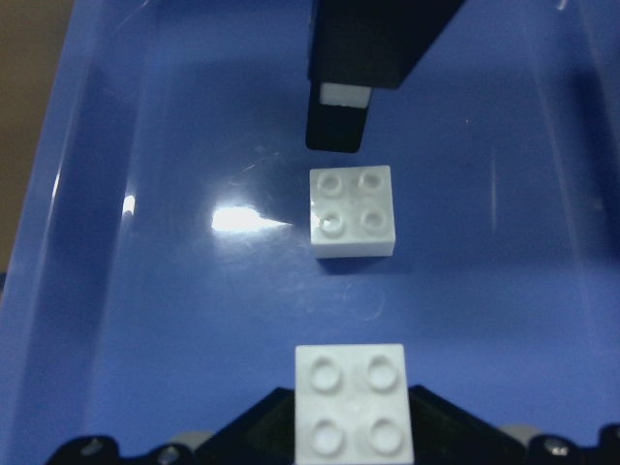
Question: Report the depth value at the point at x=118, y=395.
Answer: roughly 0.178 m

Question: Next: the point at x=294, y=100 or the point at x=25, y=387, which is closer to the camera?
Answer: the point at x=25, y=387

Question: Farther one, the point at x=406, y=218 or the point at x=468, y=434?
Answer: the point at x=406, y=218

Question: So how far away from us is the point at x=344, y=227 in this picture?
Answer: roughly 0.170 m

